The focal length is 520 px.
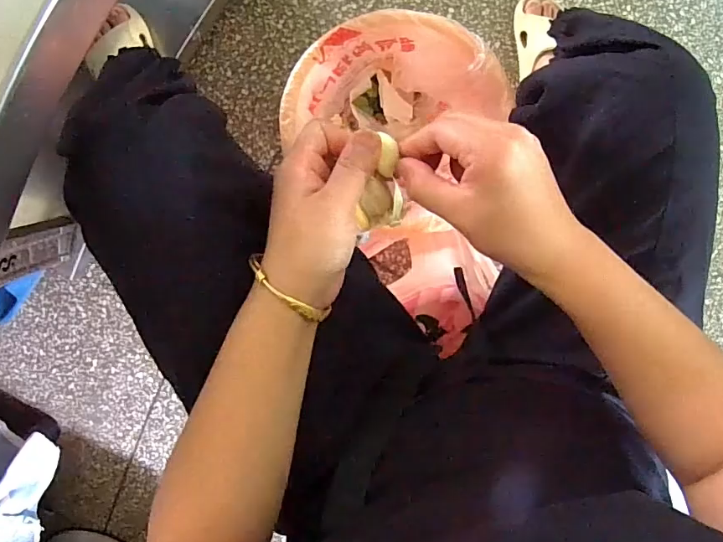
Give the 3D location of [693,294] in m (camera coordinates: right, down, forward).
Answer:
(0.273, 0.006, 0.365)

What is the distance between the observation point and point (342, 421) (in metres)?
0.363

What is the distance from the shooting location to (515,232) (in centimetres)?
27.7

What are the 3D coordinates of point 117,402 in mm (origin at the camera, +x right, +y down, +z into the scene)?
(-465, 232, 881)

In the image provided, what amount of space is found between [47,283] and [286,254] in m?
0.766

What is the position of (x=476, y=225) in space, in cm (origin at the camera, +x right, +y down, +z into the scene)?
(6.4, -2.7, 28.4)

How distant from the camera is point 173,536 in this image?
281mm

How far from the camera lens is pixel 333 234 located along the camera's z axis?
29.6 cm

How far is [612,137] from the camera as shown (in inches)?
15.64

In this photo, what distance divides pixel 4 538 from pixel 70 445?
33.4 cm

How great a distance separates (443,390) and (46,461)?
71.2cm

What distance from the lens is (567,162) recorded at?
43.2 cm

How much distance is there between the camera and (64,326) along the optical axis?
855mm

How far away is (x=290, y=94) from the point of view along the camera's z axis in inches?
22.70

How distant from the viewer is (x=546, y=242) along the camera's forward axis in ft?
0.901

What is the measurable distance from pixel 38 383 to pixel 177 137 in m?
0.789
